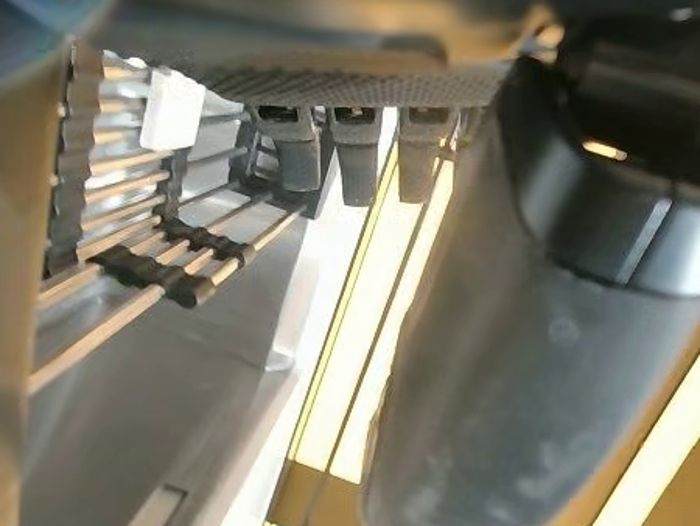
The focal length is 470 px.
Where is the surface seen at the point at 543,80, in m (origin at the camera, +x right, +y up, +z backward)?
(0.020, 0.019, -0.046)

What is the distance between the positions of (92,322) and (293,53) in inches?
8.79

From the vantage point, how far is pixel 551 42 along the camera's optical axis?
4.9 centimetres

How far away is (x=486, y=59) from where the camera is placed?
0.058 m

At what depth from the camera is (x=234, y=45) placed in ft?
0.204

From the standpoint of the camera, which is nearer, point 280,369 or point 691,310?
point 691,310

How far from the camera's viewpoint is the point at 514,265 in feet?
0.148

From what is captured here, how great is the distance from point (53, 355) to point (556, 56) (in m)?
0.231

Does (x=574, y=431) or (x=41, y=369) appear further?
(x=41, y=369)

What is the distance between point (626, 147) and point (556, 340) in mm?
22

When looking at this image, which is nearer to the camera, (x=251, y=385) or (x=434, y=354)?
(x=434, y=354)

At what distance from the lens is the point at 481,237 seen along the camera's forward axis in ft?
0.157

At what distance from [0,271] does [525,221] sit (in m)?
0.089

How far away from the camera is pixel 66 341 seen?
9.07 inches

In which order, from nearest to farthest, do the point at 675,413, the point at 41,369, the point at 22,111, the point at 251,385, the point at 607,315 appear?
the point at 607,315 < the point at 22,111 < the point at 41,369 < the point at 251,385 < the point at 675,413

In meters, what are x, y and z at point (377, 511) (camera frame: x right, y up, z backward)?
(0.005, -0.039, -0.077)

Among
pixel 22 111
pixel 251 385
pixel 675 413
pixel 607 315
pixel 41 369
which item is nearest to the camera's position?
pixel 607 315

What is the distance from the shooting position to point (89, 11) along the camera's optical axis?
0.193 ft

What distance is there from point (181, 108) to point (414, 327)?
28.7cm

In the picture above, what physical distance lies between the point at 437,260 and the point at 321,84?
0.040m

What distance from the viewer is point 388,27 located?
5.2cm

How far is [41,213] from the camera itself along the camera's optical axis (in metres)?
0.097

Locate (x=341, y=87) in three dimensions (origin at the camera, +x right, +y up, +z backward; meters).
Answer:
(-0.001, 0.029, -0.078)
